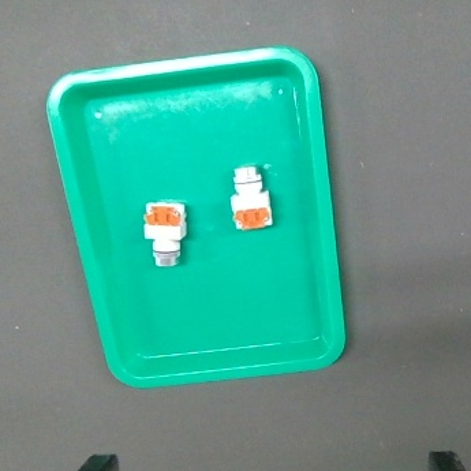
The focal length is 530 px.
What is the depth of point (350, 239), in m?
0.57
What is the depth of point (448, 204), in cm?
56.0
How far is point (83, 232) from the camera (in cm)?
53.8
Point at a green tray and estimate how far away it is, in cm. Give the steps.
Pixel: (159, 131)
Edge pixels: (178, 60), (219, 378)
Apparent size = √((219 − 178)² + (378 − 60)²) = 321 px
Physical size ≈ 32.9 cm
Distance from the camera = focal length × physical size / apparent size = 530 × 32.9 / 321 = 54.3 cm
